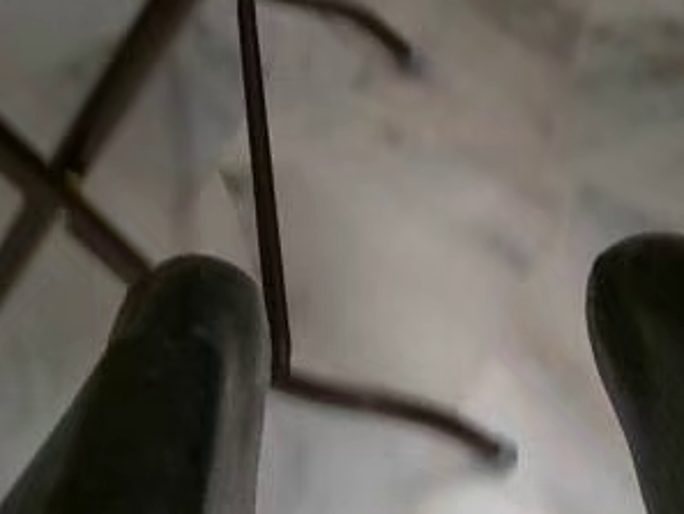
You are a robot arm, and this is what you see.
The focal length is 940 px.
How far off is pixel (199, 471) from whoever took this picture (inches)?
approx. 2.4 in
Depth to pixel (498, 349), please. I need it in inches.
approx. 33.1 in
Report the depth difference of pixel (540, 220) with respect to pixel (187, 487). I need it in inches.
approx. 34.0 in
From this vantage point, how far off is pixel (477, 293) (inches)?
approx. 34.2 in
